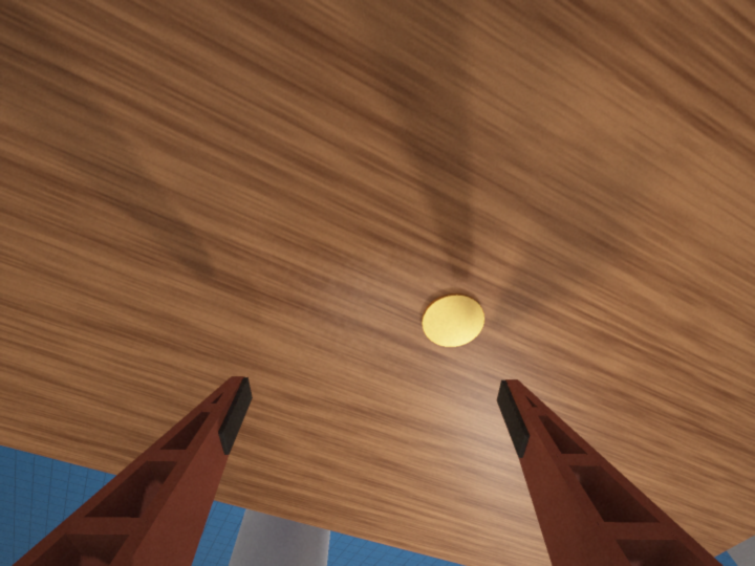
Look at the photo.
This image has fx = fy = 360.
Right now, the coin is 4.3 centimetres from the gripper tips.
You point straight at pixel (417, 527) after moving 2.6 centimetres to the right and 14.5 centimetres down.
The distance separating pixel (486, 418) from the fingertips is 7.7 centimetres.
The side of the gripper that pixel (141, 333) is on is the left.
